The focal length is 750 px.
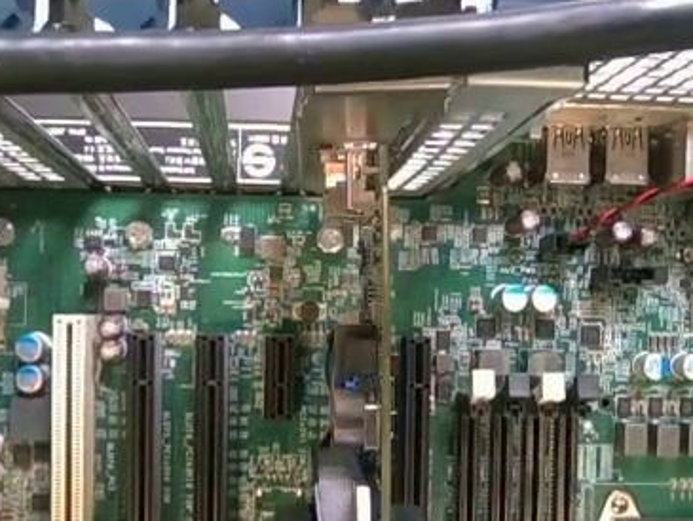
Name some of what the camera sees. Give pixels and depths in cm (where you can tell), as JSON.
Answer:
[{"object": "gpu", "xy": [350, 413]}, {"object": "green motherboard", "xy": [198, 269], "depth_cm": 22.7}]

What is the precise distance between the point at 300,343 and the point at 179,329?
0.123 ft

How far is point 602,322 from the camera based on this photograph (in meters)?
0.240

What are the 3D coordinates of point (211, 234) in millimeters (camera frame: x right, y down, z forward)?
(-42, -8, 229)

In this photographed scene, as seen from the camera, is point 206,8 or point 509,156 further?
point 509,156

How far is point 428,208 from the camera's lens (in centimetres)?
23.7

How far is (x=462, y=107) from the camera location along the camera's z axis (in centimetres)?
13.8

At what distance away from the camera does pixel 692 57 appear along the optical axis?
17.2 cm

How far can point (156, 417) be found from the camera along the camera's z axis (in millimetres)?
217

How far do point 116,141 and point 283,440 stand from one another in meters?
0.105

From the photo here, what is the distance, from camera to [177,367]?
0.734 ft

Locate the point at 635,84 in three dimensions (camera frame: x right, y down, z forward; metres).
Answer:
(0.071, -0.043, 0.193)

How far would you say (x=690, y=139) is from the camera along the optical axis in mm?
218

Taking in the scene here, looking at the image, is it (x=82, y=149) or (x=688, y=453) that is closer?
(x=82, y=149)

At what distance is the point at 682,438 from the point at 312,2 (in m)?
0.185

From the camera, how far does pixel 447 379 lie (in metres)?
0.232
